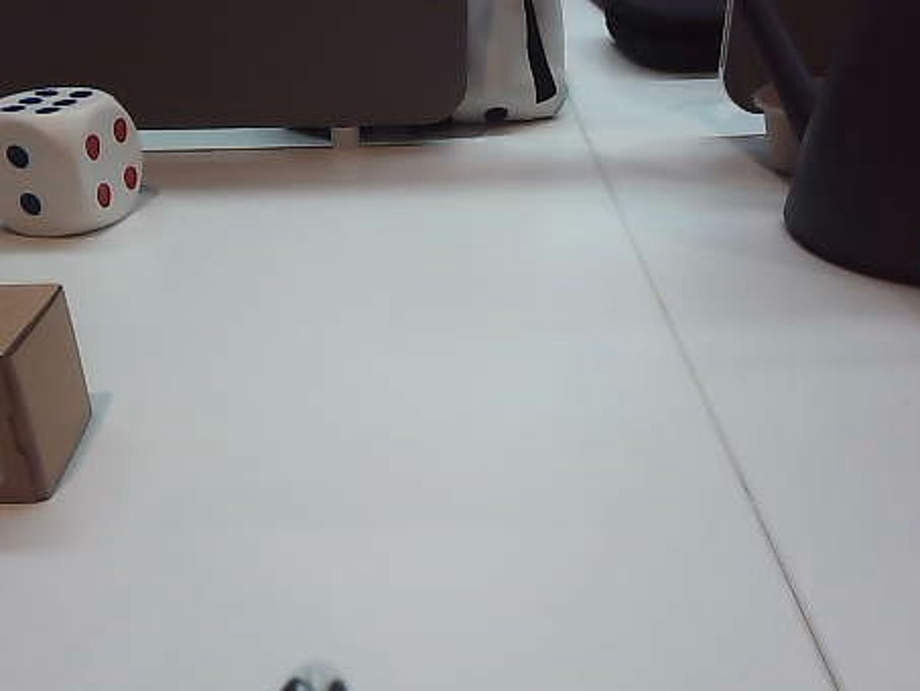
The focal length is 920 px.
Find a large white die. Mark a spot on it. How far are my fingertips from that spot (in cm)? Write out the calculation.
Where the fingertips would meet: pixel (315, 682), depth ≈ 9.6 cm
Large white die: pixel (57, 151), depth ≈ 58.8 cm
Forward = object depth − fingertip depth = 58.8 − 9.6 = 49.2 cm
Right of the fingertips ≈ -20.9 cm
Down from the fingertips ≈ -14.6 cm
Total distance = √(forward² + right² + down²) = √(49.2² + (-20.9)² + (-14.6)²) = 55.4 cm
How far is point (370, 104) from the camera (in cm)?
75.6
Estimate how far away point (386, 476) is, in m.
0.380
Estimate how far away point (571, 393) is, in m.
0.430
